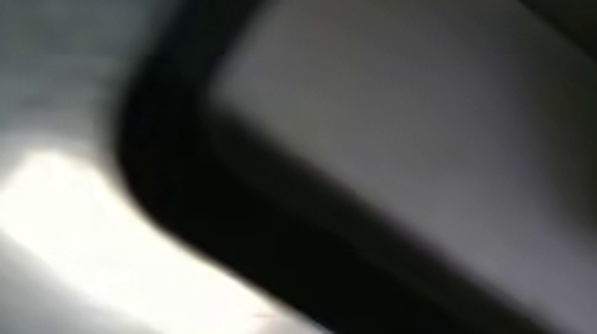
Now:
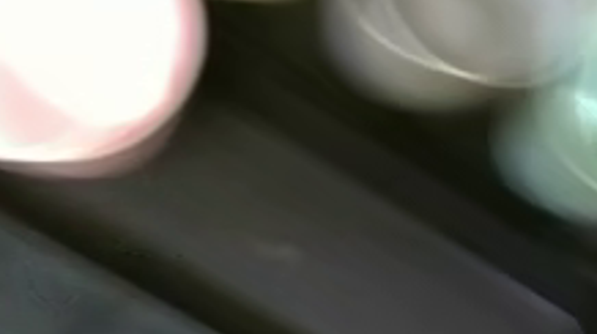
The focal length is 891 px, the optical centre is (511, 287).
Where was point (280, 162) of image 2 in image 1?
out of view
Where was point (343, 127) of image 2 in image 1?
out of view
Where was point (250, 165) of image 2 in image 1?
out of view
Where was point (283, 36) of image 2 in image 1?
out of view
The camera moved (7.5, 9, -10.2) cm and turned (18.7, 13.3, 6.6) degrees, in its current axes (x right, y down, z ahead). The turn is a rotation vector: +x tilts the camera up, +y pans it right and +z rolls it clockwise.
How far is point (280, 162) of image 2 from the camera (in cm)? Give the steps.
Match in image 1: out of view, so can't triangulate
Depth by eye ≈ 32.4 cm
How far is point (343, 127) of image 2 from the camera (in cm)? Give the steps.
Match in image 1: out of view, so can't triangulate
Depth by eye ≈ 33.2 cm
